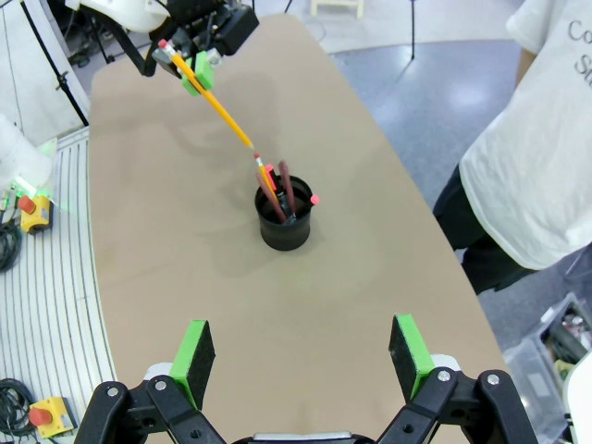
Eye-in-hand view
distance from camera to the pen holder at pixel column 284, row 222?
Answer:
0.496 metres
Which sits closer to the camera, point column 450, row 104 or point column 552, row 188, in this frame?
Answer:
point column 552, row 188
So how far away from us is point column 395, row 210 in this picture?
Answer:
0.573 metres
